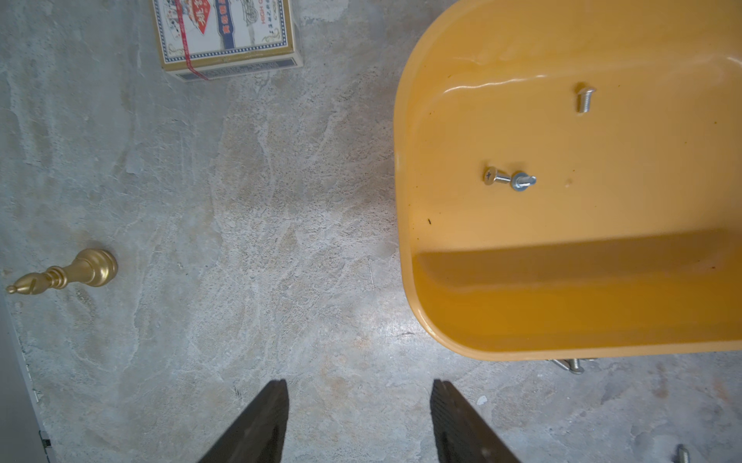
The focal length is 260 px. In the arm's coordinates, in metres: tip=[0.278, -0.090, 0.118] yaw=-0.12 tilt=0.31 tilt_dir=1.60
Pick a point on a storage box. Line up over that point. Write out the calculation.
Storage box: at (240, 37)
Where the gripper would land: (367, 287)
Offset right in the picture ≈ -0.077 m
Offset up in the picture ≈ 0.155 m
Picture right, in the arm's axes = (cos(yaw), sin(yaw)) = (cos(-0.12), sin(-0.12)) = (0.993, -0.120)
Picture up, in the arm's axes = (-sin(yaw), cos(yaw)) = (0.120, 0.993)
Move = offset right × picture right + offset up × picture up = -0.077 × (0.993, -0.120) + 0.155 × (0.120, 0.993) = (-0.058, 0.163) m
New position = tip + move = (0.278, -0.090) + (-0.058, 0.163) = (0.220, 0.073) m
Length of the move = √((-0.058)² + 0.163²) = 0.173 m
Lined up before the move (within 0.02 m)? 0.173 ≥ 0.02, so no
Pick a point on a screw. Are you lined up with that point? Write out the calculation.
Screw: at (588, 90)
Where the gripper would land: (367, 287)
Offset right in the picture ≈ 0.135 m
Offset up in the picture ≈ 0.125 m
Picture right, in the arm's axes = (cos(yaw), sin(yaw)) = (cos(-0.12), sin(-0.12)) = (0.993, -0.120)
Picture up, in the arm's axes = (-sin(yaw), cos(yaw)) = (0.120, 0.993)
Move = offset right × picture right + offset up × picture up = 0.135 × (0.993, -0.120) + 0.125 × (0.120, 0.993) = (0.149, 0.108) m
New position = tip + move = (0.278, -0.090) + (0.149, 0.108) = (0.427, 0.018) m
Length of the move = √(0.149² + 0.108²) = 0.184 m
Lined up (within 0.02 m)? 0.184 ≥ 0.02, so no
